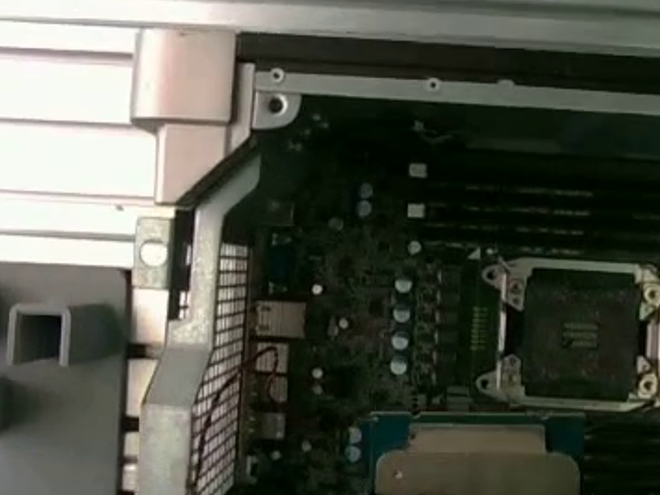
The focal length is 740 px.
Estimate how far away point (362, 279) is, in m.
0.38
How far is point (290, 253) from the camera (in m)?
0.38
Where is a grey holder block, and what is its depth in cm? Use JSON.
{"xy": [47, 332], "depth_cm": 37.2}
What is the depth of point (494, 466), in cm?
15.1
